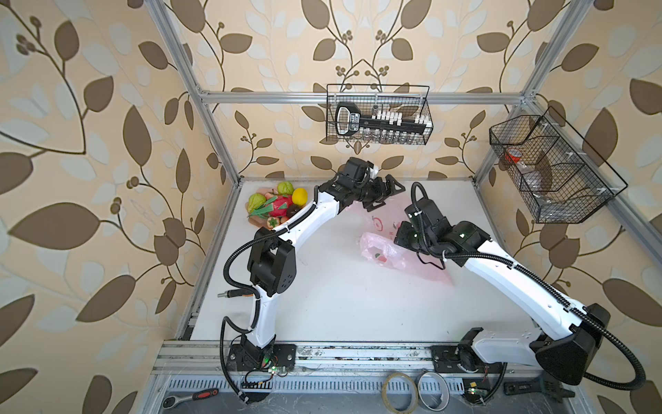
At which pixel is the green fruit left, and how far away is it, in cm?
(256, 199), 103.9 cm
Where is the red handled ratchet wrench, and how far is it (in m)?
(169, 402), 0.683 m
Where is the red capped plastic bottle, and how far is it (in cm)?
(514, 157), 82.0 cm
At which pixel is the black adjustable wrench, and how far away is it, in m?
(549, 386), 0.701 m
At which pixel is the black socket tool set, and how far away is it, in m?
(384, 125), 0.845 m
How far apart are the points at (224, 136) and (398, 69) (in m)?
0.747
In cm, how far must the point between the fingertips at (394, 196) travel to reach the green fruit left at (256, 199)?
56.2
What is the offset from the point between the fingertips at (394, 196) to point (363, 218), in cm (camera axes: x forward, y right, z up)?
15.7, -9.0, -8.0
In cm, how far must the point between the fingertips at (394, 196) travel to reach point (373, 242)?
20.7
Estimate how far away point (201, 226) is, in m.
1.002
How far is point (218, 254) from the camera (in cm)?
99.6
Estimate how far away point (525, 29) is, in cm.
77.6
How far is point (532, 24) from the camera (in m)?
0.766
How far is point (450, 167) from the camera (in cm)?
119.1
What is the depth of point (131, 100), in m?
0.662
